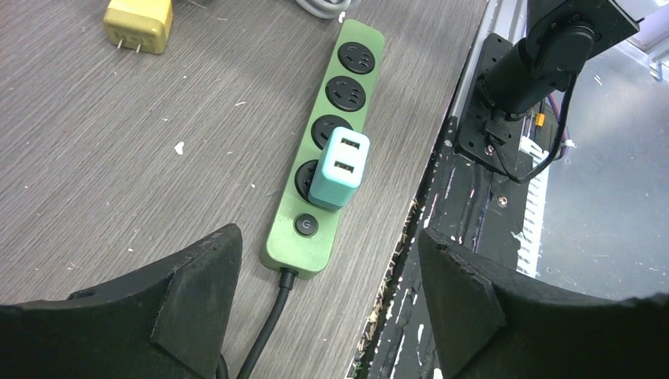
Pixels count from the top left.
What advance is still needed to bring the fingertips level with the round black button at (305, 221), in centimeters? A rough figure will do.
6 cm

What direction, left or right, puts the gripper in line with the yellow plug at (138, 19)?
left

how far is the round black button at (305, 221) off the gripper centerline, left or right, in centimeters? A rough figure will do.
left 2 cm

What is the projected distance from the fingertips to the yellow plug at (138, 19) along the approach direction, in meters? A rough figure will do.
0.19 m

